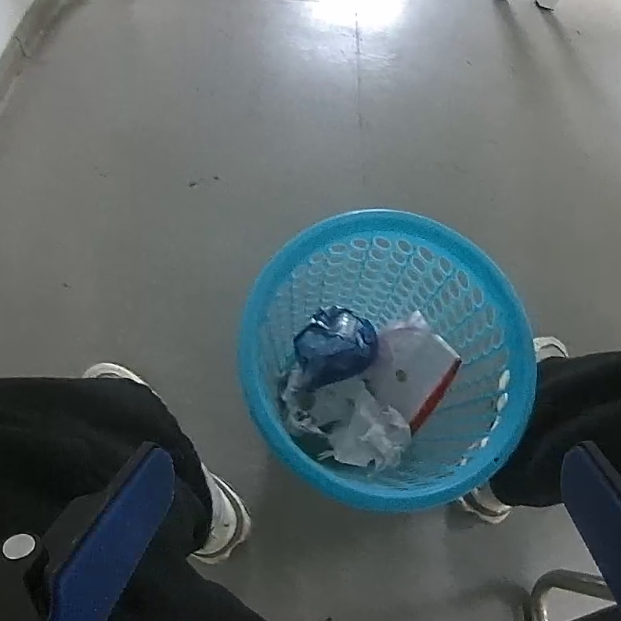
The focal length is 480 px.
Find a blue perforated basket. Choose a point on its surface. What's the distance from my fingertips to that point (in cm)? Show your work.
Where the fingertips would meet: at (364, 445), depth ≈ 13.1 cm
Blue perforated basket: at (383, 263), depth ≈ 51.0 cm
Ahead = object depth − fingertip depth = 51.0 − 13.1 = 37.9 cm
Right of the fingertips ≈ 1.9 cm
Down from the fingertips ≈ -9.4 cm
Straight-line distance = √(ahead² + right² + down²) = √(37.9² + 1.9² + (-9.4)²) = 39.1 cm
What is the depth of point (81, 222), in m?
0.64
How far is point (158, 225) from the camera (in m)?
0.66
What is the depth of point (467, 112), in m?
0.87
